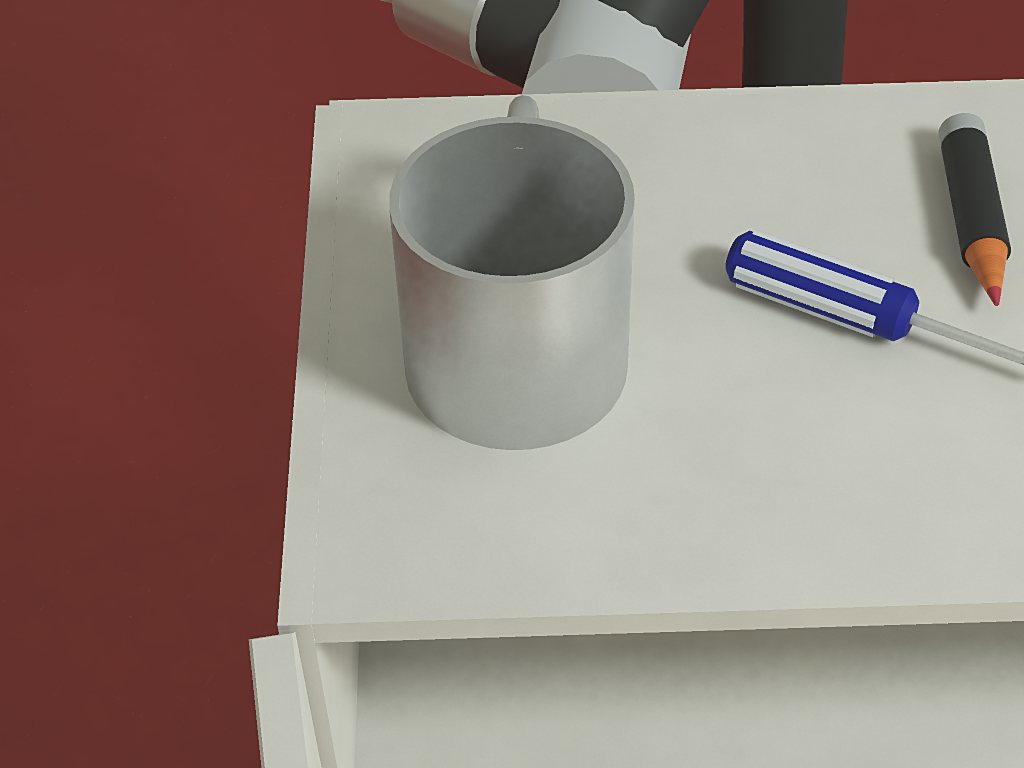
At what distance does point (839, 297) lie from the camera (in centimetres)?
61.0

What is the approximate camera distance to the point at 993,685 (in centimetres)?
68.9

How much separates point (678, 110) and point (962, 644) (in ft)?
0.77

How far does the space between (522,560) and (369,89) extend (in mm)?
2474

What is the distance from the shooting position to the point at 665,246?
25.63 inches

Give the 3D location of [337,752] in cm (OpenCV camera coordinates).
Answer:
(-5.9, 12.4, 61.1)

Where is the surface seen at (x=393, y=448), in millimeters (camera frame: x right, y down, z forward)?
(-39, 21, 591)

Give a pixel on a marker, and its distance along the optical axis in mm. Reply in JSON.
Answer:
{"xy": [975, 200], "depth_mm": 640}

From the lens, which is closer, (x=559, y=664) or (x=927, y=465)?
(x=927, y=465)

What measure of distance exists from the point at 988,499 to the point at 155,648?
1.80 metres

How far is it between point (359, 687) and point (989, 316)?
0.27 m

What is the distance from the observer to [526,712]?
685 mm

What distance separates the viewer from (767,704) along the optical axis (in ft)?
2.25

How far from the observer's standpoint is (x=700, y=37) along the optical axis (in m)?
3.04

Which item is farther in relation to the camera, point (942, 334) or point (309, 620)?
point (942, 334)

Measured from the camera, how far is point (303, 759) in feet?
1.69

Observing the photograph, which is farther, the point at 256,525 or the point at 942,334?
the point at 256,525

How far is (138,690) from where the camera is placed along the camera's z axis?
7.252 feet
